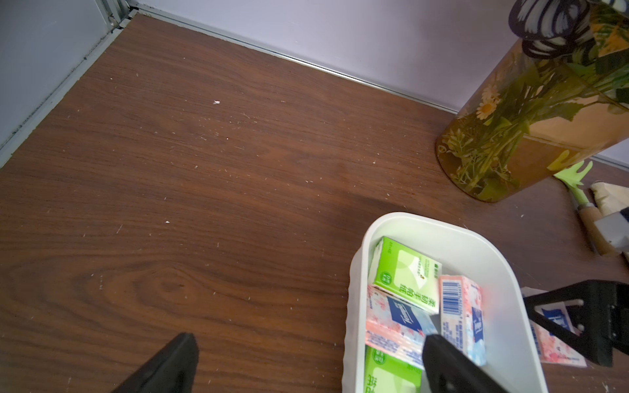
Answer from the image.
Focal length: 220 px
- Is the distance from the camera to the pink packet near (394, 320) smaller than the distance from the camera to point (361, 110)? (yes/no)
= yes
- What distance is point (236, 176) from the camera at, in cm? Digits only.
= 27.3
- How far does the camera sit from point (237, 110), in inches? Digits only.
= 12.6
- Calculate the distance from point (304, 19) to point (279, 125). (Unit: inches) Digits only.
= 7.4
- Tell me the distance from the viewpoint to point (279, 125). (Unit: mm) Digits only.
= 325
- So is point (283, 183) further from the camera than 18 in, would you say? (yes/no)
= no
